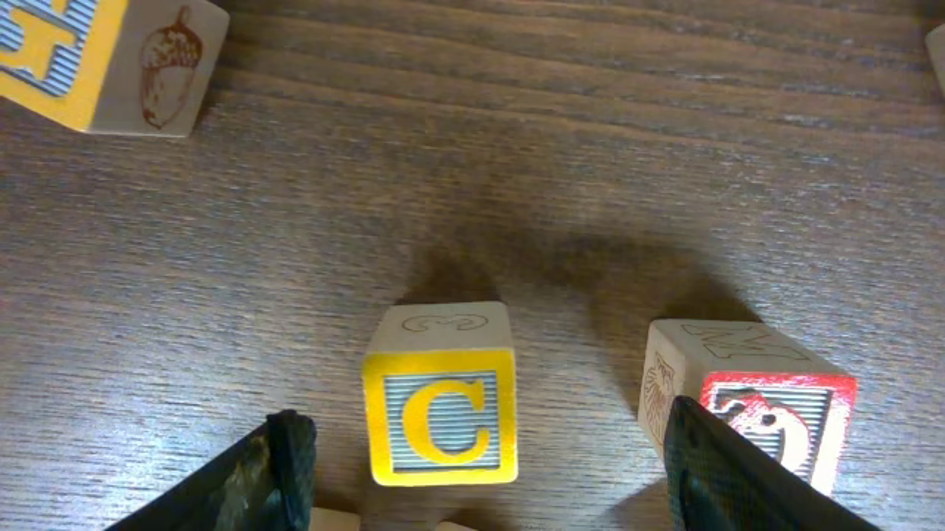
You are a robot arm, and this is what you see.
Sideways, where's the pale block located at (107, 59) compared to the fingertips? 60 millimeters to the left
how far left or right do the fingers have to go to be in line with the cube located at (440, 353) 5 millimeters to the left
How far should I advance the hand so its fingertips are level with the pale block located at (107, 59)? Approx. 15 millimeters
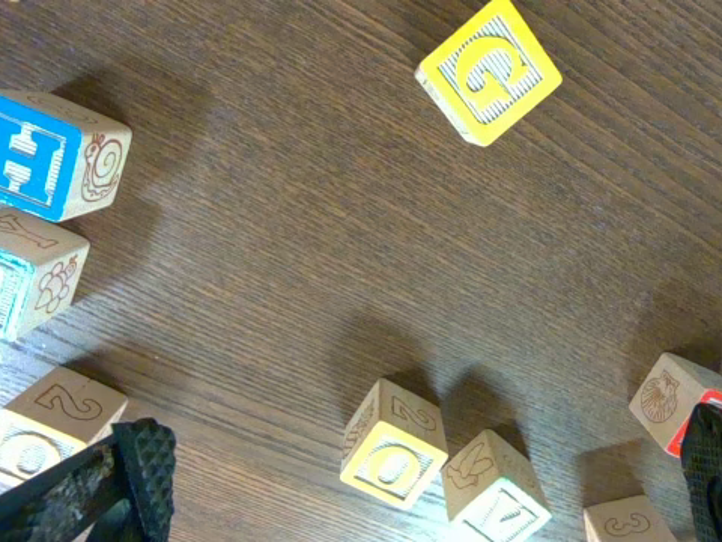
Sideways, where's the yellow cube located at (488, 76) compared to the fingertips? 22 millimeters to the right
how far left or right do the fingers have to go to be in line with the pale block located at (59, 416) 126 millimeters to the left
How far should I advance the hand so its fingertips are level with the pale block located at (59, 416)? Approx. 61 millimeters
